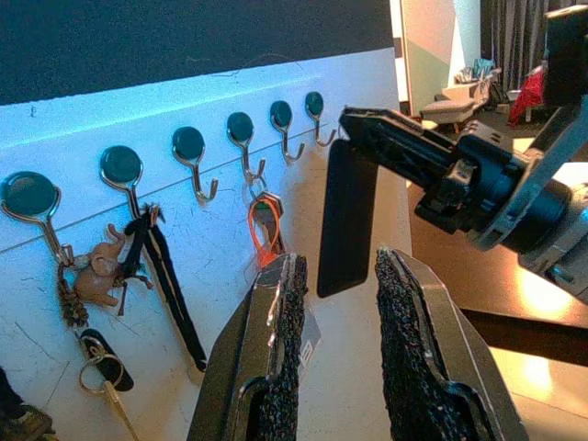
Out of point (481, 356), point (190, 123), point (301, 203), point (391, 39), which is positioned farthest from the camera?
point (391, 39)

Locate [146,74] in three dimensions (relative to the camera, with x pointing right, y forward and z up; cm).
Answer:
(-8.0, 20.0, 7.7)

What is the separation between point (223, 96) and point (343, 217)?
0.113 m

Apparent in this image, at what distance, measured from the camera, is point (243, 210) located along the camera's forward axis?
0.253 metres

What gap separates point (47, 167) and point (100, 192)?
24mm

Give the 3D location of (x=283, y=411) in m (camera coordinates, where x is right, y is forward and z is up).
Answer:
(-0.003, 0.072, -0.037)

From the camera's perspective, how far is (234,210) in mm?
247

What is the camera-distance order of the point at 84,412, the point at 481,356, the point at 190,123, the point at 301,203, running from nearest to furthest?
the point at 481,356, the point at 84,412, the point at 190,123, the point at 301,203

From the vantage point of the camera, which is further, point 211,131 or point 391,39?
point 391,39

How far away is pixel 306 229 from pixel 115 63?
176 millimetres

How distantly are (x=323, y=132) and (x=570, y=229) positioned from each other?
7.42 inches

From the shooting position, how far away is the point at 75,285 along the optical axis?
0.547 feet

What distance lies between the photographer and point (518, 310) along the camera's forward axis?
48.6 centimetres

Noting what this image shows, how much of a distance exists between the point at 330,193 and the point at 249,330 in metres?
0.184

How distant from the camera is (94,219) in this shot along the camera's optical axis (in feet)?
0.582

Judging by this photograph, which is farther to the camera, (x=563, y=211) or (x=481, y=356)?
(x=563, y=211)

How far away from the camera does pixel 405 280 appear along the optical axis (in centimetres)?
8.8

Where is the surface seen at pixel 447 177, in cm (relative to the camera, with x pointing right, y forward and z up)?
(8.3, 20.5, 2.2)

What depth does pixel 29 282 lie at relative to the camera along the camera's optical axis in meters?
0.159

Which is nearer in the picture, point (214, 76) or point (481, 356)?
point (481, 356)

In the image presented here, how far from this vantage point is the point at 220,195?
237 mm

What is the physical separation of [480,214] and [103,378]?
21.9 cm

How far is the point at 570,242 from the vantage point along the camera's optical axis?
0.204 meters
